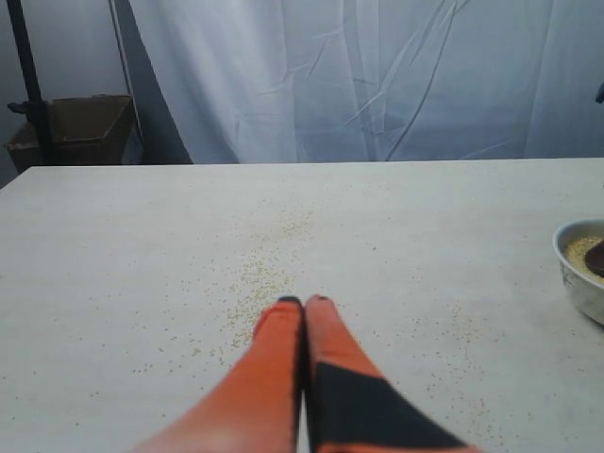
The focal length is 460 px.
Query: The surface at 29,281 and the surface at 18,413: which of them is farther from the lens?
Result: The surface at 29,281.
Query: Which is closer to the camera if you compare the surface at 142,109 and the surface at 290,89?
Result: The surface at 290,89.
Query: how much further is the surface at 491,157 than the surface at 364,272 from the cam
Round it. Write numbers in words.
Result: Thirty-nine centimetres.
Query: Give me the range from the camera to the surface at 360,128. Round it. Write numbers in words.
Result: Eighty-seven centimetres.
